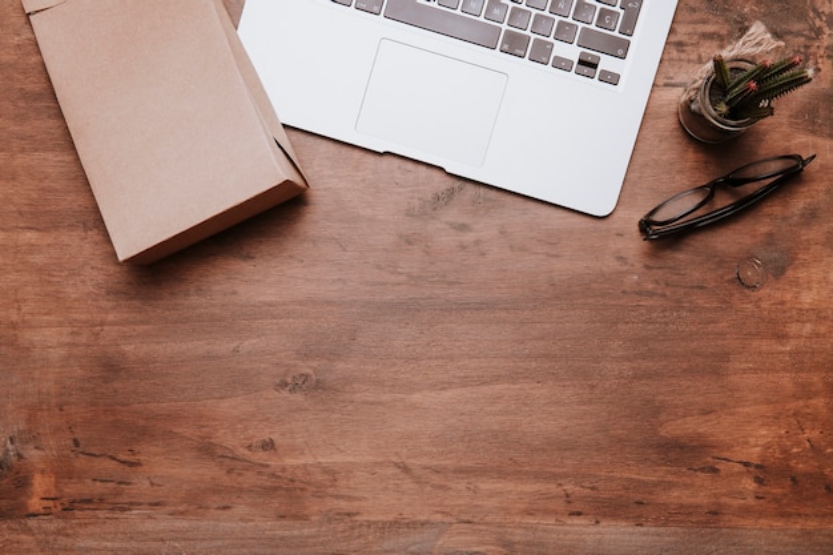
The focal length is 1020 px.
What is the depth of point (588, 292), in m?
0.797
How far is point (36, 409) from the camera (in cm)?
79.6
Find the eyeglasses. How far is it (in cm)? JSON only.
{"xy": [705, 194], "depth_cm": 79.0}
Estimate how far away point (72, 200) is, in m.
0.793
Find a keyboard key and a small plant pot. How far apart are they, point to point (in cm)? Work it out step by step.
Keyboard key: pixel (603, 43), depth ≈ 77.2 cm
Small plant pot: pixel (707, 115), depth ≈ 75.3 cm
Gap in the image plane ≈ 9.3 cm
Depth gap = 77.2 - 75.3 = 1.9 cm
Straight-line distance = √(gap in the image plane² + depth gap²) = √(9.3² + 1.9²) = 9.5 cm
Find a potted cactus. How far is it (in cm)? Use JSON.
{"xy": [740, 96], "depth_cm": 73.8}
